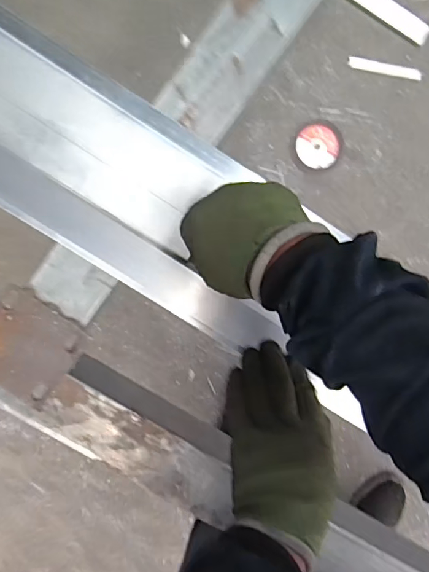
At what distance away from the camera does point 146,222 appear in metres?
0.478

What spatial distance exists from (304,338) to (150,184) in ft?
0.851

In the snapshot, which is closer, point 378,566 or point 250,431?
point 250,431

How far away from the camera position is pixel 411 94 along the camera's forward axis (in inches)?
36.66

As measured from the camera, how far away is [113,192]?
1.559 ft

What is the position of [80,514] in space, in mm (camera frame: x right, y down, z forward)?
(-303, 517, 1075)

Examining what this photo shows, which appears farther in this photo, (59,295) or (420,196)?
(420,196)

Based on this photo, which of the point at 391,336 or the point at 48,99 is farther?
the point at 48,99

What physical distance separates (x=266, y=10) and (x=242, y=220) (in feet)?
0.889

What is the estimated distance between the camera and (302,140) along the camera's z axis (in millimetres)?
941

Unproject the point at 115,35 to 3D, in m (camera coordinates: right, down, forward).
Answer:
(-0.206, -0.520, 0.948)

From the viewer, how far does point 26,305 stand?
522mm

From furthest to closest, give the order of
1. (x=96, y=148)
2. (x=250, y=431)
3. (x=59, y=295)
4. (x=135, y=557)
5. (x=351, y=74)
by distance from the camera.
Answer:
(x=135, y=557) > (x=351, y=74) > (x=59, y=295) > (x=96, y=148) > (x=250, y=431)

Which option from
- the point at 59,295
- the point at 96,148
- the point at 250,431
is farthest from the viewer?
the point at 59,295

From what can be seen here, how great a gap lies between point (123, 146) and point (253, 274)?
22.9 centimetres

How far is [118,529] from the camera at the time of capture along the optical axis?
1.070 meters

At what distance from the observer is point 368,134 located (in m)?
0.944

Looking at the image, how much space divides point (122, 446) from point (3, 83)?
0.409 metres

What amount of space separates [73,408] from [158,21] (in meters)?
0.779

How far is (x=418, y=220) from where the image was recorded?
979 mm

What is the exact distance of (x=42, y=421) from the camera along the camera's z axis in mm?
545

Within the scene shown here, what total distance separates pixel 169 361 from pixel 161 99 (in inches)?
25.71

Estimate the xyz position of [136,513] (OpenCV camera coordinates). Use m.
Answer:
(-0.175, 0.511, 1.062)
